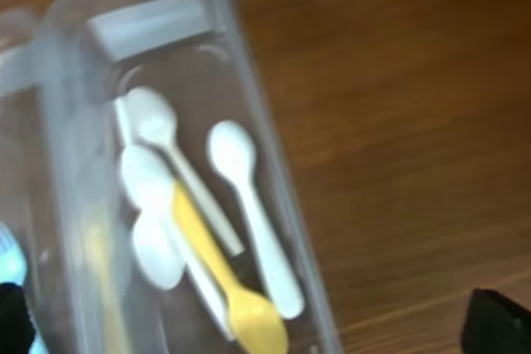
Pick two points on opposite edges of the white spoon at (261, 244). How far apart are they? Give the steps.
True size ≈ 15.6 cm
Opposite edges: (222, 122), (286, 319)
Apparent size = √((286 - 222)² + (319 - 122)²) = 207 px
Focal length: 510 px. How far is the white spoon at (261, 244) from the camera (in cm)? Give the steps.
Distance from the camera = focal length · true size / apparent size = 510 · 15.6 / 207 = 38.4 cm
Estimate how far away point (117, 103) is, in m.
0.43
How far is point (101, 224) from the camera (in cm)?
39.9
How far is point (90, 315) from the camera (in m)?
0.38
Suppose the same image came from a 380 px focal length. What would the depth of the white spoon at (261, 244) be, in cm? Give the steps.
Distance from the camera = focal length · true size / apparent size = 380 · 15.6 / 207 = 28.6 cm
